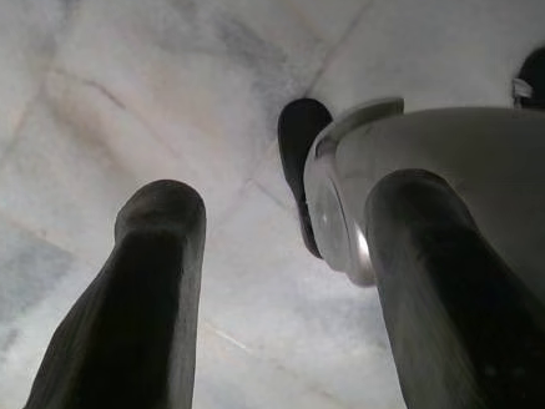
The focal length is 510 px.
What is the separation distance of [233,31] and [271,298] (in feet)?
1.03

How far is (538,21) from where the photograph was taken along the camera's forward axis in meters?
0.55

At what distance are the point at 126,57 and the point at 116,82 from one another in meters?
0.03

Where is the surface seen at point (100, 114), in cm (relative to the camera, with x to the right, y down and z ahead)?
(-19.6, -10.3, 56.3)

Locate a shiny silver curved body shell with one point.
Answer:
[495, 191]

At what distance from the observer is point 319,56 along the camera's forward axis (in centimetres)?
55.3

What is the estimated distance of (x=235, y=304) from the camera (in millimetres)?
619

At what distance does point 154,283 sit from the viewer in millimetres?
69

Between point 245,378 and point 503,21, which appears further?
point 245,378

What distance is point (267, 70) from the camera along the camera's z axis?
555mm

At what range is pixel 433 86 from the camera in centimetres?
56.3

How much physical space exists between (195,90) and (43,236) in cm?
25.3

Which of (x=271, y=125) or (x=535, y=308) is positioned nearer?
(x=535, y=308)

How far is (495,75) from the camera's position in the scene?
56.2cm

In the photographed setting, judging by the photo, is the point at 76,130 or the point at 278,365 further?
the point at 278,365

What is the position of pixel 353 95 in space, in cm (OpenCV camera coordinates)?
(9.0, -12.2, 56.3)

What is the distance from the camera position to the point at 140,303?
0.07m

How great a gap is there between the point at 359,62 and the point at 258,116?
0.13m
